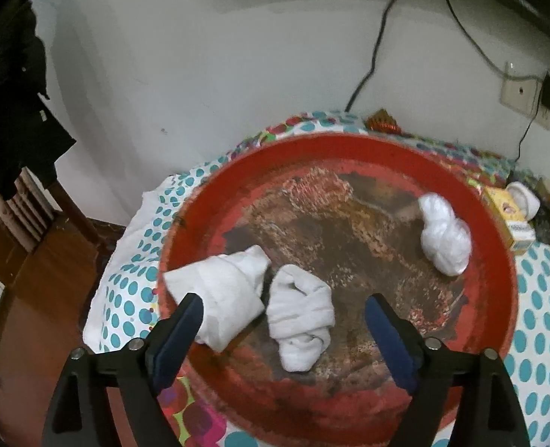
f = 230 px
Input: Is the distance from the camera to pixel 278,136 smaller than the distance from the camera to pixel 248,391?
Output: no
Input: Depth of pixel 426,105 from the viewer?
Output: approx. 30.1cm
Input: Which of pixel 255,165 and pixel 308,222 is the camera farther from?
Output: pixel 255,165
Input: Please report the distance between the lens and pixel 232,174.
Output: approx. 26.1cm
Input: Determine the distance from pixel 220,161 to pixel 255,165.
Output: approx. 27.6cm
Input: What is the true 3D distance from pixel 278,136 to pixel 308,222?
Output: approx. 16.7cm
